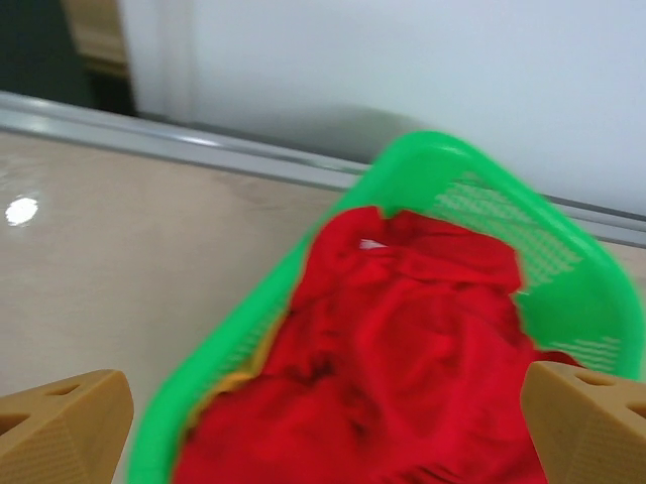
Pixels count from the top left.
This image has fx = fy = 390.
1. Forward distance along the gripper's pointing direction, fingertips to the green basket at (579, 307)?
Options: 0.230 meters | 0.048 meters | 0.106 meters | 0.022 meters
0.230 meters
2. To get my fingers lined up with the green basket at (579, 307), which way and how far do I move sideways?
Options: right by 0.240 meters | left by 0.240 meters
right by 0.240 meters
3. Forward gap along the gripper's pointing direction between gripper tips and the red fabric at (389, 382)?
Options: 0.355 meters | 0.666 meters | 0.101 meters | 0.189 meters
0.101 meters
4. how much left or right till im lined up with the red fabric at (389, 382)
Options: left by 0.040 meters | right by 0.040 meters
right by 0.040 meters
